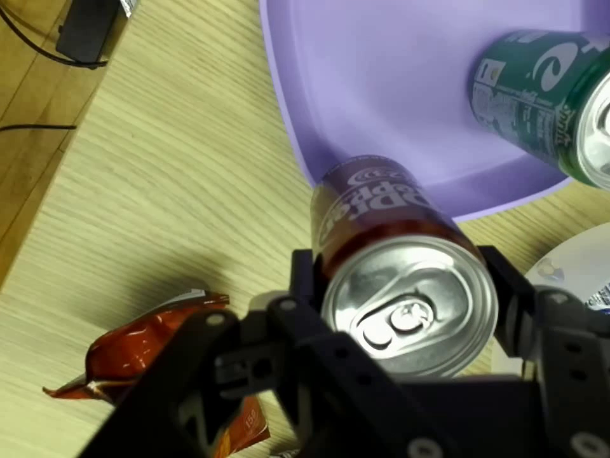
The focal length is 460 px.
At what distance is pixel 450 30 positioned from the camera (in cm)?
24.9

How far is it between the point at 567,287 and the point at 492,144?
92mm

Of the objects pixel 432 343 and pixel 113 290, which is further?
pixel 113 290

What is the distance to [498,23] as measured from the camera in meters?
0.25

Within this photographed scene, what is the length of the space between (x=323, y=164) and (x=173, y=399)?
0.19 meters

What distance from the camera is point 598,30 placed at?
0.25m

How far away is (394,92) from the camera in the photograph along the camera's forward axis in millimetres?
260

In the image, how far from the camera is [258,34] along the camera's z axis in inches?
9.69

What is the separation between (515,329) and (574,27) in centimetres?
20.0

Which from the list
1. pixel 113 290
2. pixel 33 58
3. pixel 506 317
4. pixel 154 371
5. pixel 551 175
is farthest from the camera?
pixel 33 58

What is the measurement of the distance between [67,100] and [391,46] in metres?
0.88

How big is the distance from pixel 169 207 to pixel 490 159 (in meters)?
0.20

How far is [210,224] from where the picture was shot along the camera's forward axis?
0.29m

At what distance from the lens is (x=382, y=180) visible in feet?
0.59

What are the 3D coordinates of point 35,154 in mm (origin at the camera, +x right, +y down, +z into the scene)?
(-567, -157, 980)

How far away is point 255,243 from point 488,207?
141 millimetres

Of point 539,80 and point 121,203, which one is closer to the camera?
point 539,80

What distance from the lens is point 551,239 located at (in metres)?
0.31

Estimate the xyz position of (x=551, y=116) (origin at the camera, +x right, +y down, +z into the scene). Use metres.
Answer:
(0.096, -0.044, 0.179)

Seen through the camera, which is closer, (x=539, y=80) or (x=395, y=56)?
(x=539, y=80)

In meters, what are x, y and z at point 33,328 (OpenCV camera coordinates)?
(-0.178, 0.065, 0.308)

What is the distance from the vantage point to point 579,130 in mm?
166

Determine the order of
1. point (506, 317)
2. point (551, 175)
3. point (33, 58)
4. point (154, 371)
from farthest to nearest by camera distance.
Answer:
1. point (33, 58)
2. point (551, 175)
3. point (506, 317)
4. point (154, 371)
